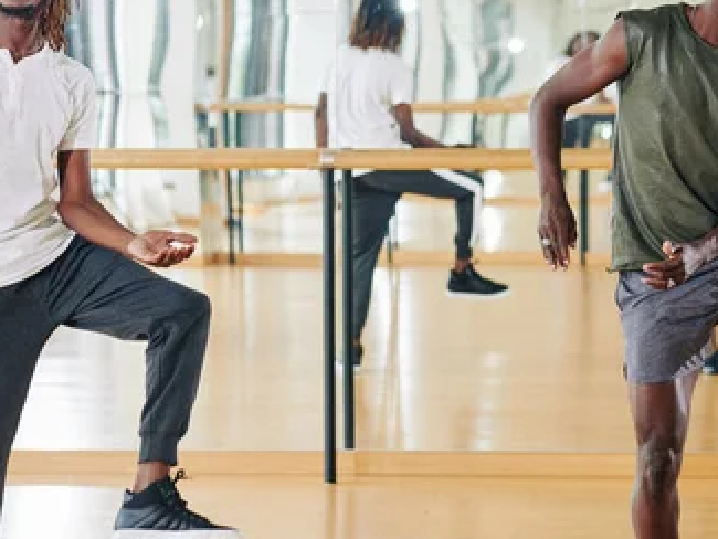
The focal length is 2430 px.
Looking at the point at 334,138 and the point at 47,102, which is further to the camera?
the point at 334,138

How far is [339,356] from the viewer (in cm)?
919

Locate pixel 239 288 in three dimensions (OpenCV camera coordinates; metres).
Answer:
(-0.61, 0.10, 12.43)

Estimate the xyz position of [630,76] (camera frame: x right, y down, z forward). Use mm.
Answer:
(548, -390, 4909)

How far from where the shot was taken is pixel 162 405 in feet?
16.2

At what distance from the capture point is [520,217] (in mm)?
12407

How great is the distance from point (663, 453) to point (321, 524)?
1830mm

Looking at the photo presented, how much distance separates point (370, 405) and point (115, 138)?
185 inches

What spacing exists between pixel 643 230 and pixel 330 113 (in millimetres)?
4988

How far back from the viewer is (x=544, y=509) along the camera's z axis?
685 centimetres

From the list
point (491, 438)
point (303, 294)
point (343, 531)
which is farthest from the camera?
point (303, 294)

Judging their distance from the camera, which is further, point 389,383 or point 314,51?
point 314,51

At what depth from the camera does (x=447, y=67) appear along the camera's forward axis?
11972 millimetres

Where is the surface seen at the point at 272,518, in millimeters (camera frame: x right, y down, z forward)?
(-239, 690, 6751)

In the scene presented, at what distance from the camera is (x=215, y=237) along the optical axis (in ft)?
43.3

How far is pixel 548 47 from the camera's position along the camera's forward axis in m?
12.2

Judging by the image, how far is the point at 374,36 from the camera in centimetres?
1029

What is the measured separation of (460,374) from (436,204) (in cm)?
171

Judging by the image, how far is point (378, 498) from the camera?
7.07 m

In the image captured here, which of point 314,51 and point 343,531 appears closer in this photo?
point 343,531

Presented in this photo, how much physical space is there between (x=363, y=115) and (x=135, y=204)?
3187 mm

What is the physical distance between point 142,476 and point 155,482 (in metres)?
0.03

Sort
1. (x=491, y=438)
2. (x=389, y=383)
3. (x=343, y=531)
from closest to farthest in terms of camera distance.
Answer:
1. (x=343, y=531)
2. (x=491, y=438)
3. (x=389, y=383)
